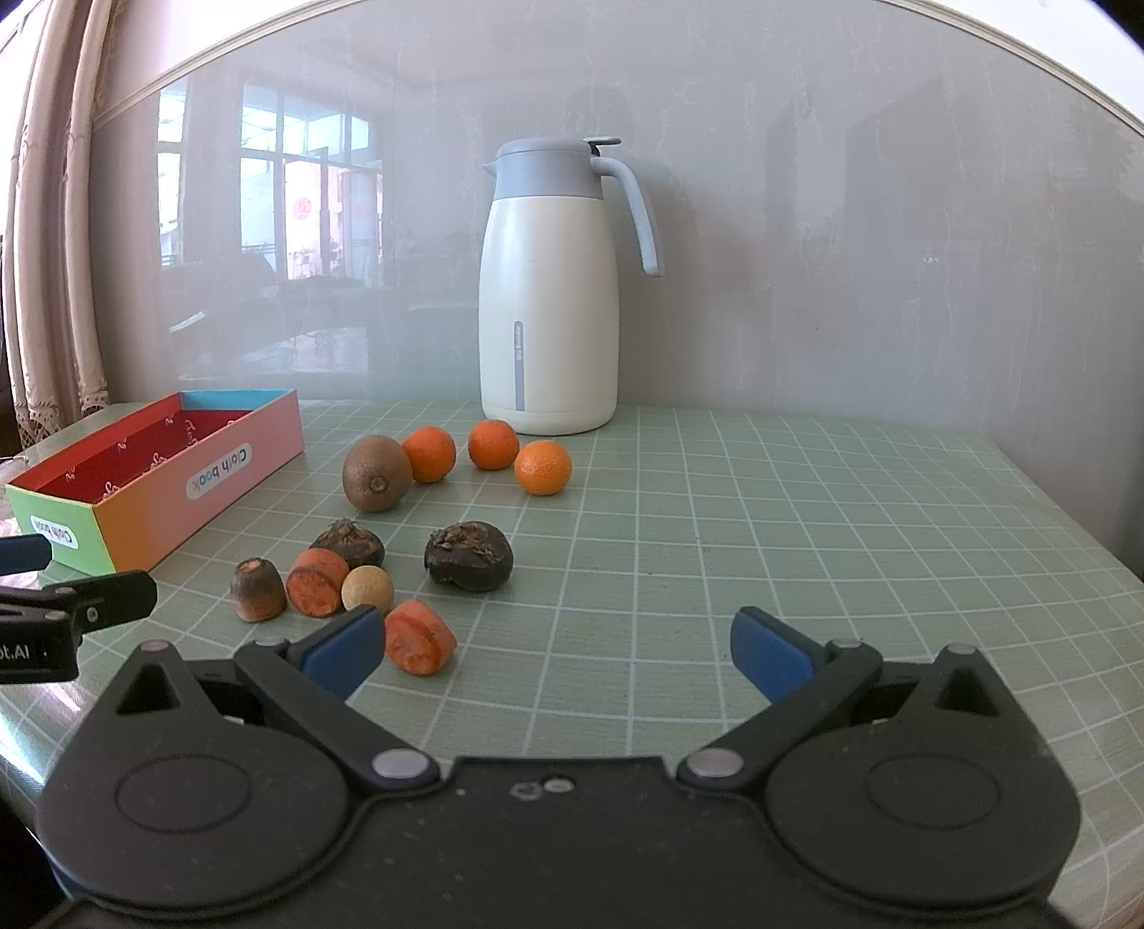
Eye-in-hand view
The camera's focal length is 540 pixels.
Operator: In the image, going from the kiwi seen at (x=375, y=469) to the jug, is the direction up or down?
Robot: Up
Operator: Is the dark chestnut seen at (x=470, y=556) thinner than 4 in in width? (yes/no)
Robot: Yes
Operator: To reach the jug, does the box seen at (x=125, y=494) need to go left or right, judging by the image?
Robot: Right
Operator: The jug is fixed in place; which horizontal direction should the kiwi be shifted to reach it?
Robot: Right
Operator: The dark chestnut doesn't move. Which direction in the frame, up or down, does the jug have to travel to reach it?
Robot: Down
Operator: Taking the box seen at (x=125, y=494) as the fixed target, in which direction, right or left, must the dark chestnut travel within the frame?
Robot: Left
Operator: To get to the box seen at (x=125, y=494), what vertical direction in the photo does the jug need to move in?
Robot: Down
